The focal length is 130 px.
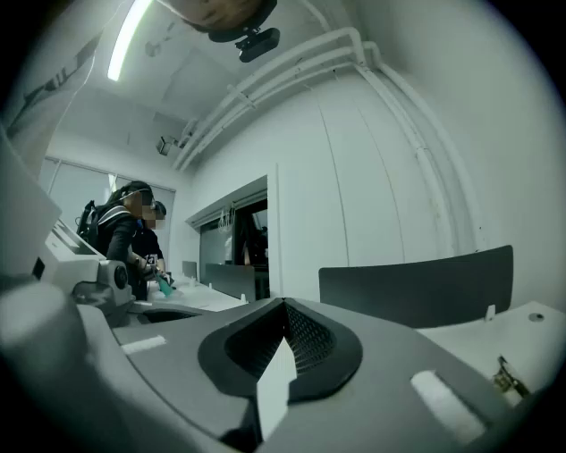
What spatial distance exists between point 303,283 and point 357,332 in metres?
0.844

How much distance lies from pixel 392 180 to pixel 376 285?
0.585 metres

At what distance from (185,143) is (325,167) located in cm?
245.5

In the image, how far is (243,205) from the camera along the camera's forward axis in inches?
61.04

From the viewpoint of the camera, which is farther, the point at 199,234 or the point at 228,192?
the point at 199,234

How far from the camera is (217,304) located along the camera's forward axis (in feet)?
2.525

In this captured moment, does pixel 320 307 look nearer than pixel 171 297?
Yes

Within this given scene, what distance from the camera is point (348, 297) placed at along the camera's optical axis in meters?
0.453

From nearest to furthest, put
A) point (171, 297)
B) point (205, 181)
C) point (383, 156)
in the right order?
point (383, 156) → point (171, 297) → point (205, 181)

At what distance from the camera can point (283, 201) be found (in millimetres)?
1012

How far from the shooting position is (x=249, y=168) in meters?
1.307

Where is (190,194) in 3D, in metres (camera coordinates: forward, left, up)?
(2.319, 1.807, 0.636)

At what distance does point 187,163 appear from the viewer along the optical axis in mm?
2009

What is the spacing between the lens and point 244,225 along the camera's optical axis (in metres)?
1.715

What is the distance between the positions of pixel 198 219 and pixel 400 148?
2.745 metres

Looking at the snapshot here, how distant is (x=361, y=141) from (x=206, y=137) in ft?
6.270

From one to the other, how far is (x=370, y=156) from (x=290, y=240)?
0.758 meters

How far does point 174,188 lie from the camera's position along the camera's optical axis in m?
2.167

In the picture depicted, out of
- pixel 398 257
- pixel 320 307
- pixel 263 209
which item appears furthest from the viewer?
pixel 263 209

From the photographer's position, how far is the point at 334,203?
78.7 cm

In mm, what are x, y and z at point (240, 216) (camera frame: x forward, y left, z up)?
(1717, 550, 129)

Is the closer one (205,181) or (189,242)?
(205,181)

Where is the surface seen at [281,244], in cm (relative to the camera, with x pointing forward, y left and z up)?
(96.7, 1.3, -13.0)
